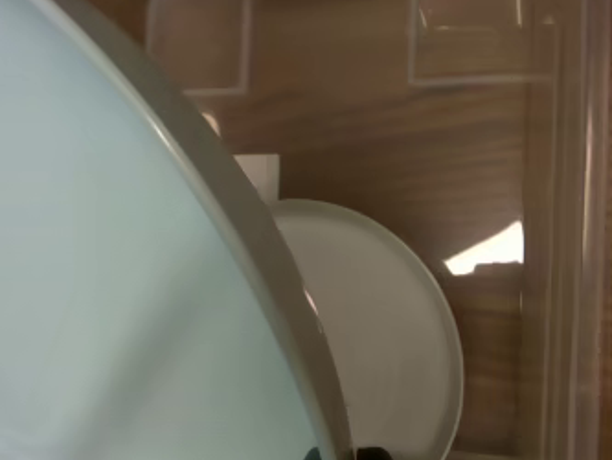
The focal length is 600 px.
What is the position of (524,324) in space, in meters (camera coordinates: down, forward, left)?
(0.052, 0.317, -0.120)

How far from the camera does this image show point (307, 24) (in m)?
0.377

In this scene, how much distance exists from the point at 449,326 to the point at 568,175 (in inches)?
4.13

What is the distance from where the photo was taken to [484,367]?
0.322 meters

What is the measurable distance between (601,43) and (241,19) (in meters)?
0.217

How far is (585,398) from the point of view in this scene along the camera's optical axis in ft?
0.994

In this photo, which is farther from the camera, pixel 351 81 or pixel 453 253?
pixel 351 81

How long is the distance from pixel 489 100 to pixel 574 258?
0.100 meters

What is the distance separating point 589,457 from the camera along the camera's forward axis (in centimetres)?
29.9

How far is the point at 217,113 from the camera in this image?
39.3 centimetres

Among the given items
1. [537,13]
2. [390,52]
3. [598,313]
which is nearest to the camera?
[598,313]

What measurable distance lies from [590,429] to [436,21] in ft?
0.798

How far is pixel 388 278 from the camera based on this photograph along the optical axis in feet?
1.050

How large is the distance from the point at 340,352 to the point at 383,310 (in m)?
0.035

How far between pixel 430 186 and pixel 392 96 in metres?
0.059

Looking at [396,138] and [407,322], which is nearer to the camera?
[407,322]

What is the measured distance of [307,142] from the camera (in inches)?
14.58

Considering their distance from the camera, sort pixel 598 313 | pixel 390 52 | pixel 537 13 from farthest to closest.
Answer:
pixel 390 52 → pixel 537 13 → pixel 598 313

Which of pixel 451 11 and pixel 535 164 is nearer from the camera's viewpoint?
pixel 535 164

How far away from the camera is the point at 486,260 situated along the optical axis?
12.88 inches

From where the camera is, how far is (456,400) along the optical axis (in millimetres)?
306

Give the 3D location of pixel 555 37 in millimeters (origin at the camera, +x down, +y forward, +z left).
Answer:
(-106, 326, -138)

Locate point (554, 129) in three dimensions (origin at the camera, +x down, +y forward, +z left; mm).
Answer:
(-55, 322, -136)
